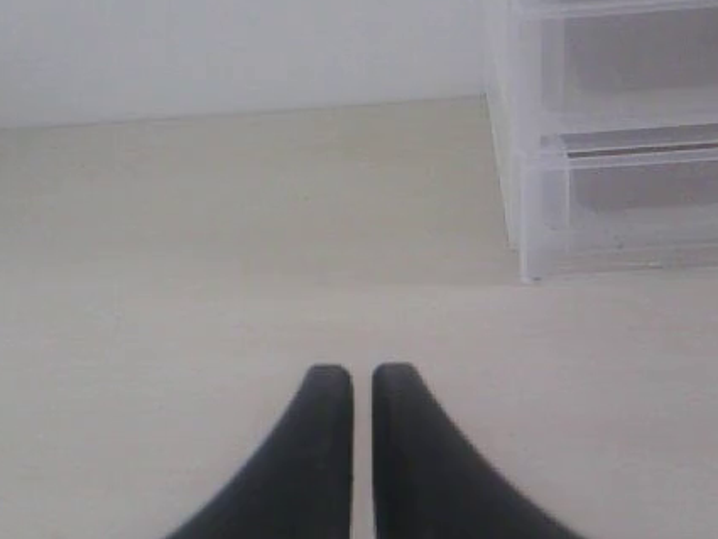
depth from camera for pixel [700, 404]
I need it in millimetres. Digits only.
369

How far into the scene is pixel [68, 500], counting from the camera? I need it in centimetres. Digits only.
35.8

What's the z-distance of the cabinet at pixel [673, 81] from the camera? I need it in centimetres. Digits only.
40.5

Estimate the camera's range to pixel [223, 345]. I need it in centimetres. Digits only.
43.4

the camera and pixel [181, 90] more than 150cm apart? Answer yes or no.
no

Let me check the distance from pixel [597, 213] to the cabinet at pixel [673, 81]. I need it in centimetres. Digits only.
7.7

